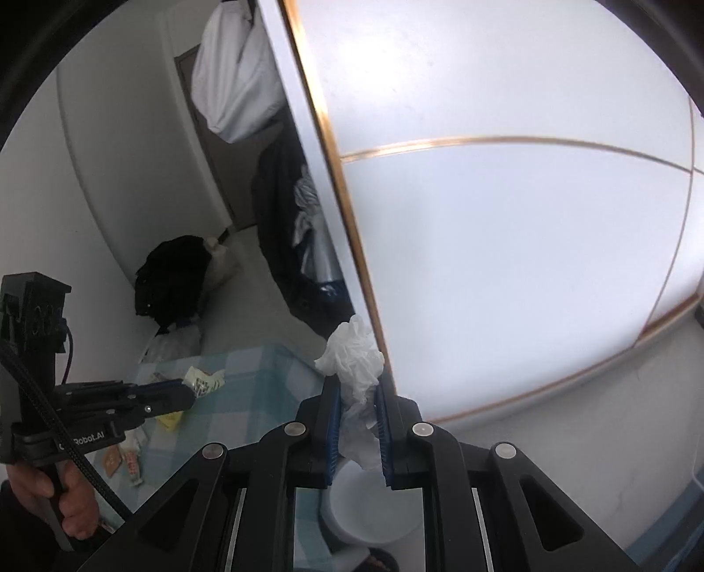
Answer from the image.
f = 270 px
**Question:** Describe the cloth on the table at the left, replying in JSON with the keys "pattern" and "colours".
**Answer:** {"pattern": "checked", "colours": ["blue-green", "white"]}

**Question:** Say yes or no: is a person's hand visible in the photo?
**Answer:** Yes, at the lower left.

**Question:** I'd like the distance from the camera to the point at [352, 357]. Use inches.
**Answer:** 4.8 in

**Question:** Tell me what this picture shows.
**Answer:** A black gripper holds a crumpled white item above a round white container, with a checked cloth, a second hand-held gripper and large white panels with gold-coloured trim around it.

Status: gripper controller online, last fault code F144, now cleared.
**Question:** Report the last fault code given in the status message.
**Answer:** The last fault code was F144.

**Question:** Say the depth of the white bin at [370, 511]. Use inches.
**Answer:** 19.1 in

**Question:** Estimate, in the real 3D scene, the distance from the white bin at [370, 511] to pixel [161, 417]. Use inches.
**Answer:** 18.7 in

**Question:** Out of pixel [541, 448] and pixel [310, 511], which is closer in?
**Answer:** pixel [310, 511]

